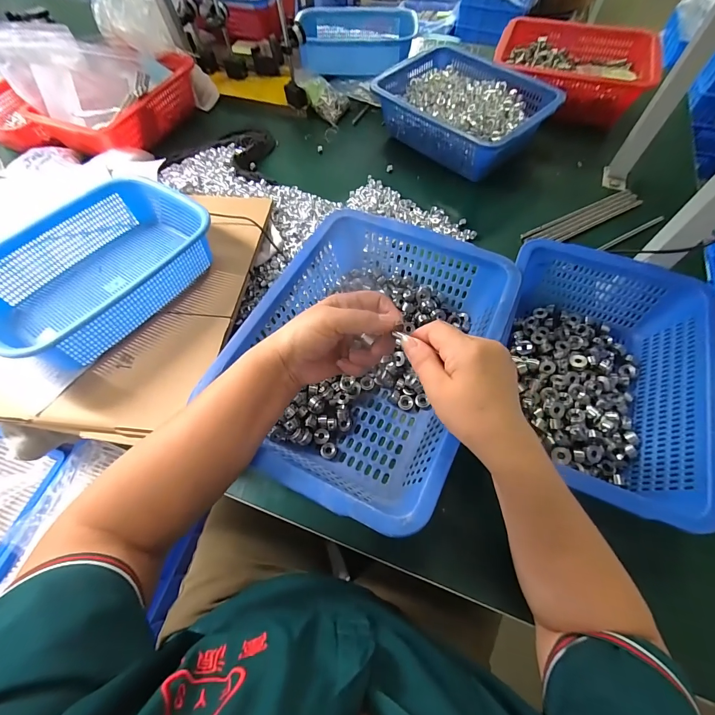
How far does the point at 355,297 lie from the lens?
0.330 m

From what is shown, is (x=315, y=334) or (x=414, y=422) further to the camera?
(x=414, y=422)

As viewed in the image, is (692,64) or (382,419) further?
(692,64)

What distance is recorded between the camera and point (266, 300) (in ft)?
1.387

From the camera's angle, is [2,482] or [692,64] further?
[2,482]

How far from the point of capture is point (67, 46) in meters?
0.585

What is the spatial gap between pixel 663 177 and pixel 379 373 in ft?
2.900

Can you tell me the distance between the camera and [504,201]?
64.9 centimetres

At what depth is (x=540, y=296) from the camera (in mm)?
505

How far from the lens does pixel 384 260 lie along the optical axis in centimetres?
50.4

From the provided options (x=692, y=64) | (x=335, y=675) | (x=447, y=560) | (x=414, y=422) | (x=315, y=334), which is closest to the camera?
(x=335, y=675)

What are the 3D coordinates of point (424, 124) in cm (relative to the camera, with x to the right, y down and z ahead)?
(12.6, -44.2, 64.7)

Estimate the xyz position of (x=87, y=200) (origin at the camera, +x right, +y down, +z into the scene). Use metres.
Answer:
(-0.389, -0.226, 0.491)

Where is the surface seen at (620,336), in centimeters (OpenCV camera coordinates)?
(37.6, -3.0, 48.9)

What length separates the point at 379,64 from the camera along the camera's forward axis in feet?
2.642

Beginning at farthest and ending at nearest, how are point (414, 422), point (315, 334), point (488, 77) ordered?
point (488, 77)
point (414, 422)
point (315, 334)

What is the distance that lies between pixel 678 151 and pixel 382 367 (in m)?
0.887

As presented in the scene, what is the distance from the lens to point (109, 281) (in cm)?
48.8

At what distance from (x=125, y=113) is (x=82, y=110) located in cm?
7.9

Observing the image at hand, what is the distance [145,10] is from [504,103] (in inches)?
29.27

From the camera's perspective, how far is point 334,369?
0.337 meters

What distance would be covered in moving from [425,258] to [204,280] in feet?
1.067

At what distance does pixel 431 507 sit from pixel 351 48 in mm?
995
